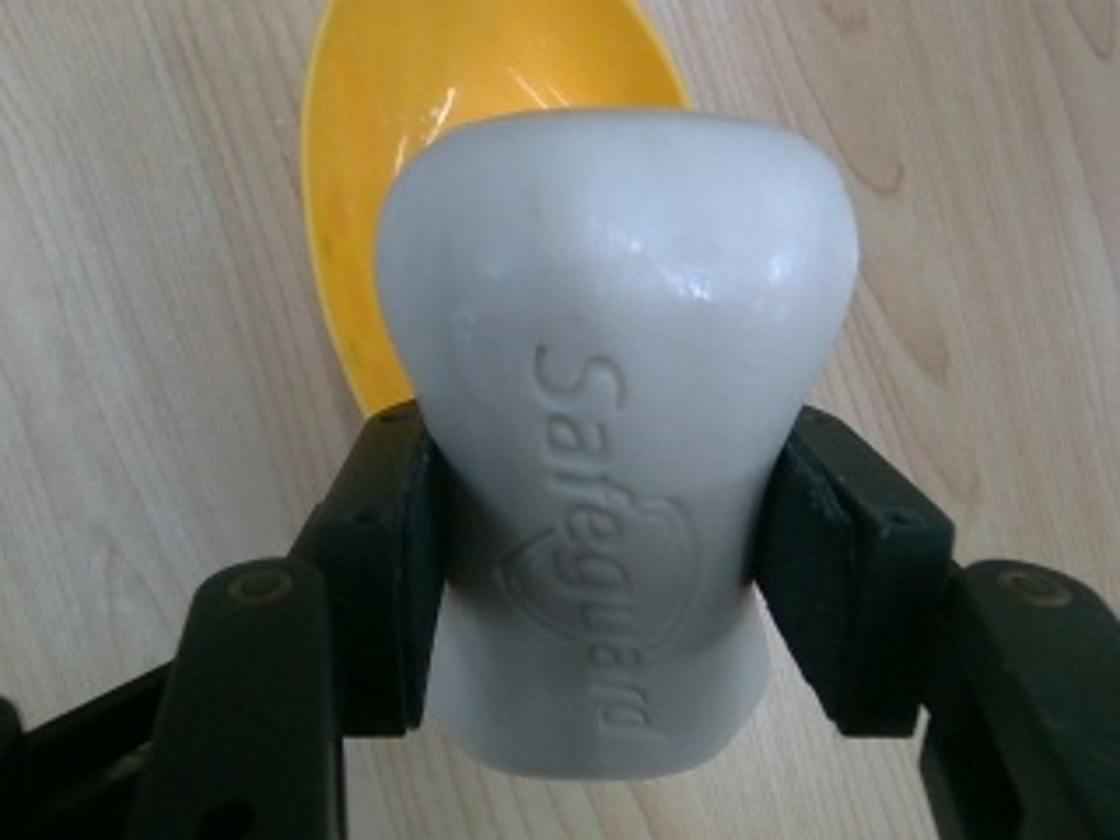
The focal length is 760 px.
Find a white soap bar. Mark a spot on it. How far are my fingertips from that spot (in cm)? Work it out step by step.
Where the fingertips would meet: pixel (597, 463), depth: about 11.2 cm
White soap bar: pixel (617, 246), depth: about 7.1 cm
Forward = object depth - fingertip depth = 7.1 - 11.2 = -4.1 cm
Right of the fingertips: about -0.1 cm
Down from the fingertips: about -2.3 cm
Distance = sqrt(forward^2 + right^2 + down^2) = sqrt((-4.1)^2 + (-0.1)^2 + (-2.3)^2) = 4.7 cm
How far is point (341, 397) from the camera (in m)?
0.197
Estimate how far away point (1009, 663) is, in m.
0.059
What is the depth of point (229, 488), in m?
0.198
